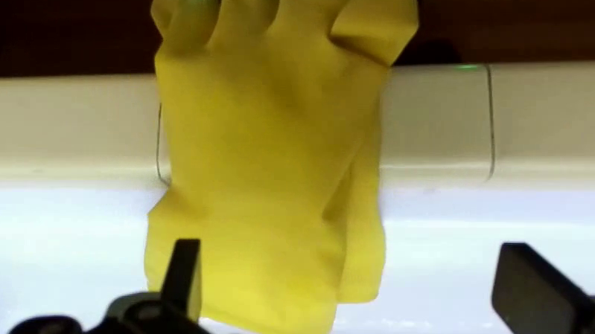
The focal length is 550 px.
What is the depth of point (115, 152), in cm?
26.9
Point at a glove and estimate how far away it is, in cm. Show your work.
Position in the image: (272, 61)
Edges: (166, 130), (378, 160)
Span in pixels = √((378 - 166)² + (160 - 130)²) = 214 px
Physical span ≈ 9.6 cm
Distance from the camera = focal length × physical span / span in pixels = 550 × 9.6 / 214 = 24.7 cm
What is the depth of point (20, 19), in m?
1.332
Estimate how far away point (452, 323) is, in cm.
40.2
